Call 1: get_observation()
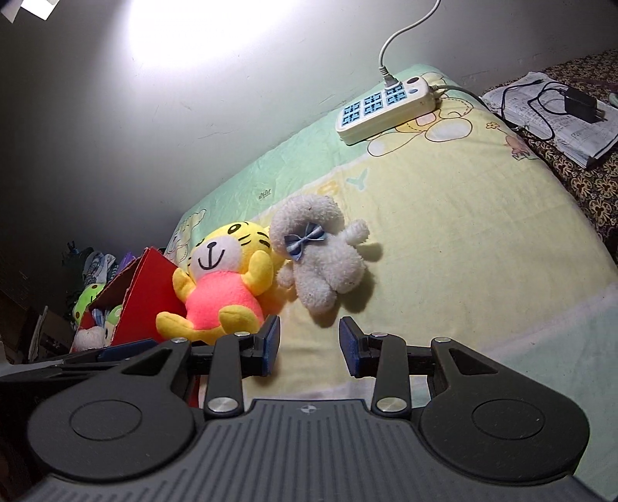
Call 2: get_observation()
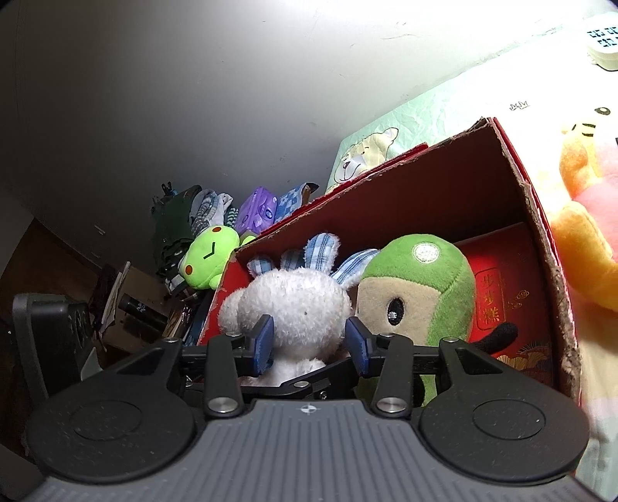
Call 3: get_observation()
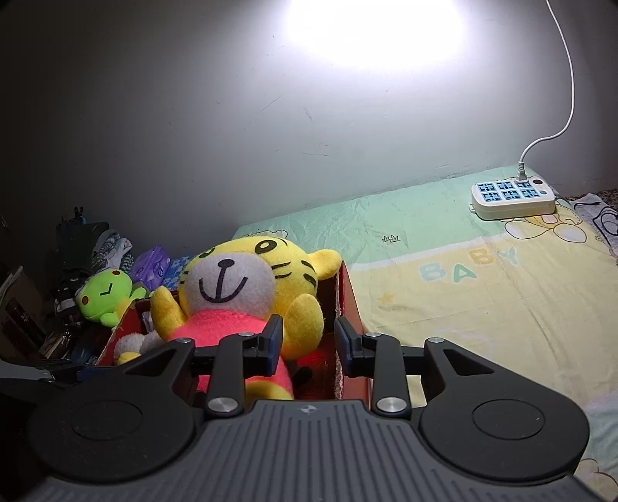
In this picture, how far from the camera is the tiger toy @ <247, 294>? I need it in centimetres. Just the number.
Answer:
19
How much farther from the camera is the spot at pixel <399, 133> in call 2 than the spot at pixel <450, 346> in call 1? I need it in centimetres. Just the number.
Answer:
39
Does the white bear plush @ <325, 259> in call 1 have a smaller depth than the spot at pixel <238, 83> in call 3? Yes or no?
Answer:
yes
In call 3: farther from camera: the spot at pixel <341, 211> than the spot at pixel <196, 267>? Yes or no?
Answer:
yes
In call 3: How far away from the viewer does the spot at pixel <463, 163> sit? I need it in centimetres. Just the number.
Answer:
59
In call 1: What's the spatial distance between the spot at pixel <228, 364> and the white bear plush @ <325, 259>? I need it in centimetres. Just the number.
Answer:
19
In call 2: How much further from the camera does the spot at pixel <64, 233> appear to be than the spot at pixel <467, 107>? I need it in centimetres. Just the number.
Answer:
128
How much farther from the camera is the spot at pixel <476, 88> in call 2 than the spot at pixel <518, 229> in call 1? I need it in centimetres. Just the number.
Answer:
17
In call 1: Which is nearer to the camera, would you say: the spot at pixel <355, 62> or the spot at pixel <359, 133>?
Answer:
spot at pixel <359, 133>
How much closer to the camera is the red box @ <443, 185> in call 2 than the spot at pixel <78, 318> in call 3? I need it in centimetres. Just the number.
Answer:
39
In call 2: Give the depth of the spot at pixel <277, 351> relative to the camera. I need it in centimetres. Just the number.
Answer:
17
